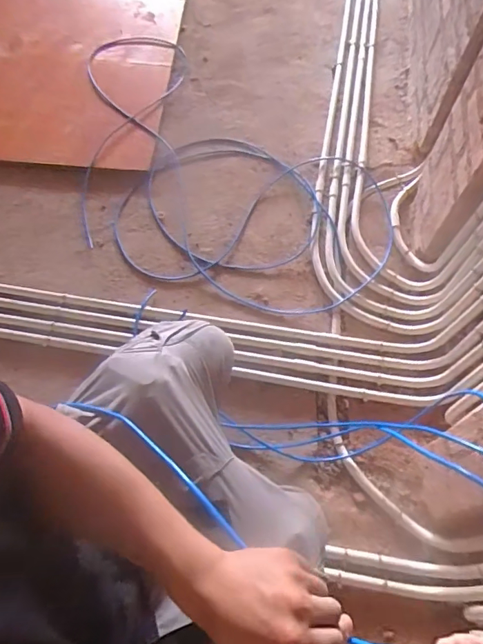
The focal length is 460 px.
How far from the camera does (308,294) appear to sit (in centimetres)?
114.9

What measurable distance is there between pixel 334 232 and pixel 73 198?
741 millimetres

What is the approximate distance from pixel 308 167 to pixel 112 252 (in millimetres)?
630

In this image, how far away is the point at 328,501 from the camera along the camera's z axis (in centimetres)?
92.1

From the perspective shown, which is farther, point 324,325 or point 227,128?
point 227,128

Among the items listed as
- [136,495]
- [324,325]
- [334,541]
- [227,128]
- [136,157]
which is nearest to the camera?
[136,495]

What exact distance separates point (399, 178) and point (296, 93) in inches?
20.16

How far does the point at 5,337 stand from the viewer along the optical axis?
1.05 meters

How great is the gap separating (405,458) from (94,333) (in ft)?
2.43

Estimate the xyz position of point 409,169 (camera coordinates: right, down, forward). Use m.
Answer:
(0.506, -0.458, 1.378)

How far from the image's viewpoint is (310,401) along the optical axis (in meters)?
1.01

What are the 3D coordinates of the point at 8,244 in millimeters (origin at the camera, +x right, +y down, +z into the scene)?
(-628, -209, 1235)

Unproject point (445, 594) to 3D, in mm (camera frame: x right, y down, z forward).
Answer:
(350, 468, 785)

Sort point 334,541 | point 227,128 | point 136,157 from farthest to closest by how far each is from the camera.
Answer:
1. point 227,128
2. point 136,157
3. point 334,541

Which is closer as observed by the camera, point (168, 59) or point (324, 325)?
point (324, 325)

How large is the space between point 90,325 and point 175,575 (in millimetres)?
766

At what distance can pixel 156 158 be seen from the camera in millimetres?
1387

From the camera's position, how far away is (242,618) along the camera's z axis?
1.213 ft

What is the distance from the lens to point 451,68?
1178 millimetres

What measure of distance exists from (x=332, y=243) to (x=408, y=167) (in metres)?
0.40

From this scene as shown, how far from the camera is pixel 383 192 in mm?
1335

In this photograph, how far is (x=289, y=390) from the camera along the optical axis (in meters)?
1.02

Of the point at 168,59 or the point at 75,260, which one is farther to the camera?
the point at 168,59
